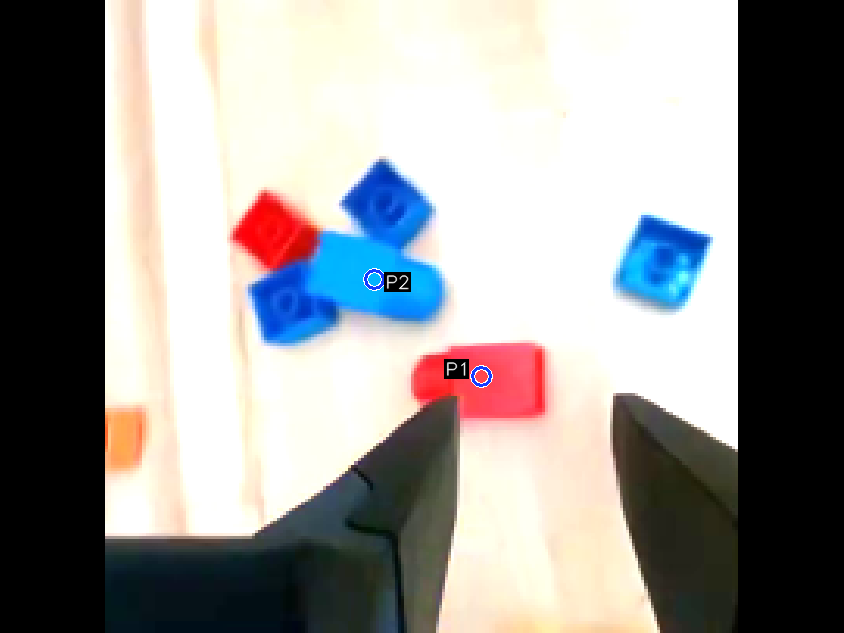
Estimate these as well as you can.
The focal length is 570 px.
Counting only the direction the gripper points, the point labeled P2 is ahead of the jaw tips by 154 millimeters.
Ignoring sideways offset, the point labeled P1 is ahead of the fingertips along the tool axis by 122 millimeters.
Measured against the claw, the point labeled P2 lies left.
